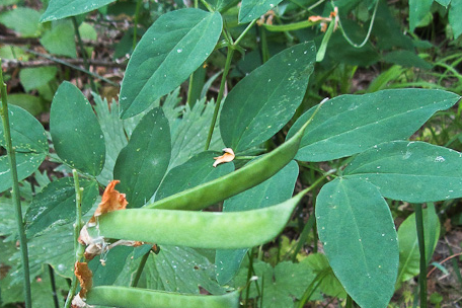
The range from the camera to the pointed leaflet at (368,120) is 24.5 centimetres.
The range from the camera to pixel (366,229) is 23.5 centimetres.
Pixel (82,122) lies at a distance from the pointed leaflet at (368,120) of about 10.0 centimetres.
